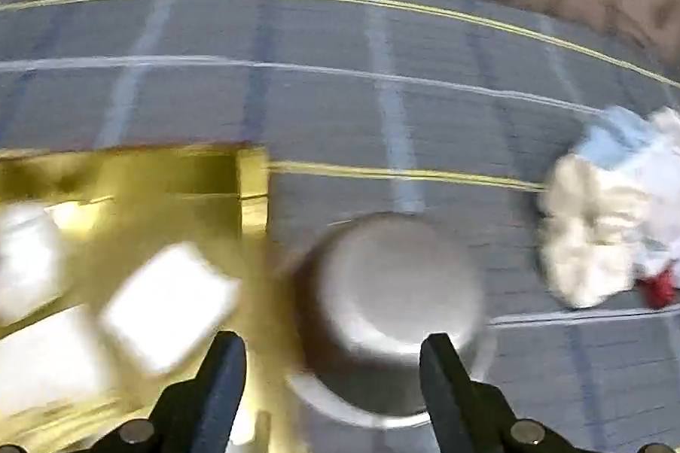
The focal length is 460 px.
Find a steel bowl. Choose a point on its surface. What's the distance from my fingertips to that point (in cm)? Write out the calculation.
Where the fingertips would meet: pixel (330, 338), depth ≈ 13.1 cm
Steel bowl: pixel (385, 302), depth ≈ 21.3 cm
Ahead = object depth - fingertip depth = 21.3 - 13.1 = 8.2 cm
Right of the fingertips ≈ 2.6 cm
Down from the fingertips ≈ 0.4 cm
Distance = sqrt(ahead^2 + right^2 + down^2) = sqrt(8.2^2 + 2.6^2 + 0.4^2) = 8.6 cm
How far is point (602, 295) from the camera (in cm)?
26.1
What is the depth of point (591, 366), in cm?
24.8
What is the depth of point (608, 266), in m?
0.261
